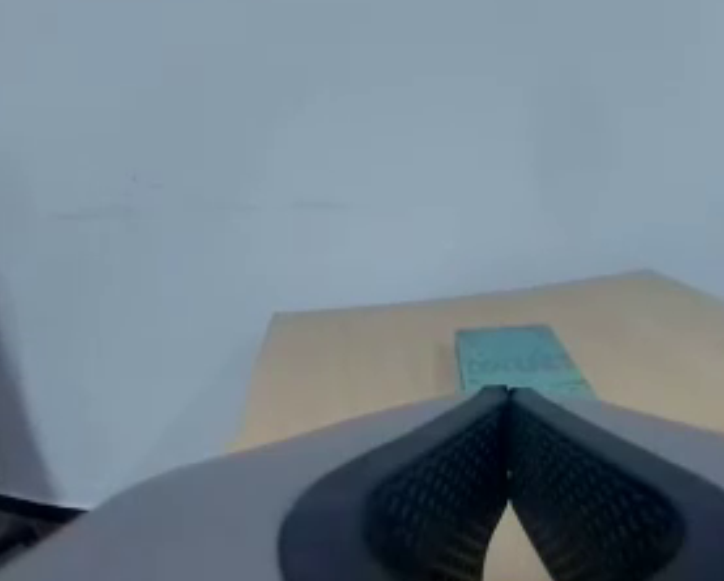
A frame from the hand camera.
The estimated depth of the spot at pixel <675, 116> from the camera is 78.6 centimetres.
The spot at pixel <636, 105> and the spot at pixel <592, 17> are 27.0 centimetres apart.
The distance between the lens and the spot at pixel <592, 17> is 70.1 centimetres.
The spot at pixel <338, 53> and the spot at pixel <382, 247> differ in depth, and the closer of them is the spot at pixel <338, 53>.
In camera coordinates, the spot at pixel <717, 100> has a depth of 76.5 centimetres.
